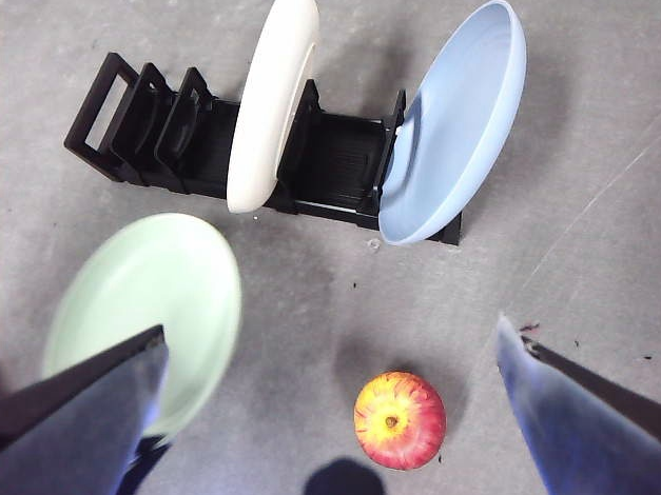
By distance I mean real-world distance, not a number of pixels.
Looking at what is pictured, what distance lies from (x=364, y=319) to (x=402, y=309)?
0.037 metres

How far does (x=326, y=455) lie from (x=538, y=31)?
18.79 inches

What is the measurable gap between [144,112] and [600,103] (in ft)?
1.542

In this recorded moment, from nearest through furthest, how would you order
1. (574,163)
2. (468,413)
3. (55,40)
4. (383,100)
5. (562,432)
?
(562,432), (468,413), (574,163), (383,100), (55,40)

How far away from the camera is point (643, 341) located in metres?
0.387

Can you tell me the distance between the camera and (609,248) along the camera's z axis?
41.6 centimetres

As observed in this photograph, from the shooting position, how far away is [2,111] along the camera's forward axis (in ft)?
2.118

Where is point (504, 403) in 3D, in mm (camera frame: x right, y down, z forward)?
(144, 130, 395)

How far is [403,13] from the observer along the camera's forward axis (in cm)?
55.6

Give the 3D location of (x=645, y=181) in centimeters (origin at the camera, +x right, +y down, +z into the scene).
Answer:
(28.5, -6.0, 42.8)

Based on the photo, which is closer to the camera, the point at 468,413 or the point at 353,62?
the point at 468,413

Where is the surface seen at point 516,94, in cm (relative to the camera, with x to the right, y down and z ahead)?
(11.4, -9.4, 29.1)

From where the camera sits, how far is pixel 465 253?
1.453ft

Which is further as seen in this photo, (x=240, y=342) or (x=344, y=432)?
(x=240, y=342)

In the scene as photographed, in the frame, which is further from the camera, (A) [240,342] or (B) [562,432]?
(A) [240,342]

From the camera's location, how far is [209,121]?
54.5 centimetres

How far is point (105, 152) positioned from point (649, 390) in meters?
0.563

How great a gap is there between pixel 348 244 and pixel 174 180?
19.8 cm

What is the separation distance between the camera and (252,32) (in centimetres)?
59.6

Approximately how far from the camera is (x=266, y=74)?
31.9cm

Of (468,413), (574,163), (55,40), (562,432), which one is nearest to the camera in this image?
(562,432)

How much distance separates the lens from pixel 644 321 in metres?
0.391

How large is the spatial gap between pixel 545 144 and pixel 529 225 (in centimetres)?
8.6
